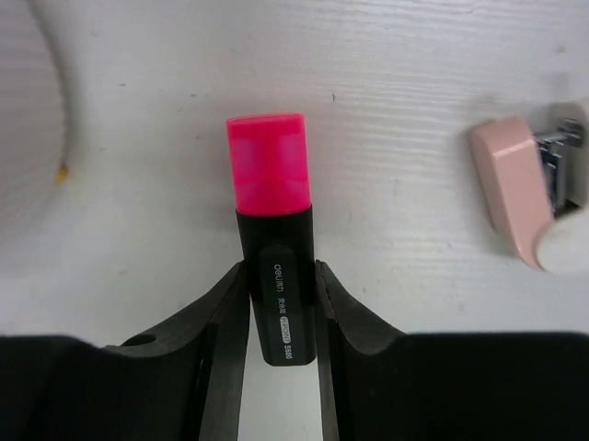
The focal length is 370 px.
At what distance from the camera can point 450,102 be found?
14.5 cm

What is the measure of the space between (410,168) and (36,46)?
147 mm

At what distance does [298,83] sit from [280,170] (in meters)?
0.05

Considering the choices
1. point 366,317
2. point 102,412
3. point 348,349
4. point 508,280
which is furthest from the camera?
point 508,280

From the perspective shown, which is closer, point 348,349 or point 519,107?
point 348,349

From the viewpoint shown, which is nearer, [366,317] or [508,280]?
[366,317]

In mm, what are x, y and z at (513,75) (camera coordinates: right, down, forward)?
(85, -58, 140)

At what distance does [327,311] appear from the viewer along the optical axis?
0.09 m

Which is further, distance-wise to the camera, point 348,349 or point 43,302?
point 43,302

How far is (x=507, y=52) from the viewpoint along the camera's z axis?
13.7cm

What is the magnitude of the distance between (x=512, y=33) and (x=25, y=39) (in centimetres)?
17.1

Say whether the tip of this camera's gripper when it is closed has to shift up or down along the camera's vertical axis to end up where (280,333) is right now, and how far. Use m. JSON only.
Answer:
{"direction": "down", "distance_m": 0.024}

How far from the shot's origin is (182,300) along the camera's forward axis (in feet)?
0.62

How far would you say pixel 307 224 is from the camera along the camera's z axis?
0.13m

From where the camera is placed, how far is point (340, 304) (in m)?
0.10

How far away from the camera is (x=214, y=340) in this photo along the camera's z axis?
0.07 metres

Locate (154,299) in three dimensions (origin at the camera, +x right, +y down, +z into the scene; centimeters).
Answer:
(-7.5, 4.1, 19.1)

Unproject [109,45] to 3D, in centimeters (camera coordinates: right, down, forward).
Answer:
(-7.4, -7.1, 14.4)

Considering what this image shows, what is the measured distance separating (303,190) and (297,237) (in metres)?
0.02

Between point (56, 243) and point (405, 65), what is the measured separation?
0.18 m

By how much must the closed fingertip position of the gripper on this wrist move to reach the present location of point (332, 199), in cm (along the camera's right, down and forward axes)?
(2.2, -3.0, 1.5)

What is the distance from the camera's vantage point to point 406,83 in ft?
0.47

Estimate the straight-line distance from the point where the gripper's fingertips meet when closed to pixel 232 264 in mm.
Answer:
41

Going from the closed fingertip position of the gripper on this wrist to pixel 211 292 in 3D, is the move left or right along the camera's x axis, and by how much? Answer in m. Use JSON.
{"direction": "left", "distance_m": 0.020}

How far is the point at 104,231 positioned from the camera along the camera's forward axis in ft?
0.58

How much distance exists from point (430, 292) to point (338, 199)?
68mm

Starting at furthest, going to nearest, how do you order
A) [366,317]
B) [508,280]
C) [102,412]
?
[508,280] > [366,317] > [102,412]
